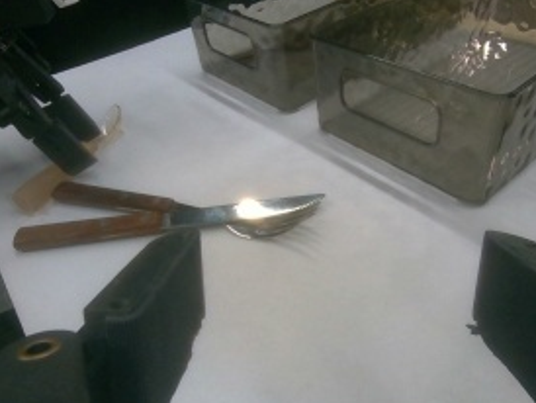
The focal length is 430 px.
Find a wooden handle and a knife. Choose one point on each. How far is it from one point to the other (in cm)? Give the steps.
Wooden handle: pixel (51, 235), depth ~ 27.5 cm
Knife: pixel (159, 216), depth ~ 27.7 cm
Offset across the image ~ 7.1 cm
Depth offset = 27.7 - 27.5 = 0.2 cm
Total distance = sqrt(offset across the image**2 + depth offset**2) = sqrt(7.1**2 + 0.2**2) = 7.1 cm
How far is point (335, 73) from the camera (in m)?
0.298
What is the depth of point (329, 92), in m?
0.315
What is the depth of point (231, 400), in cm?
19.3
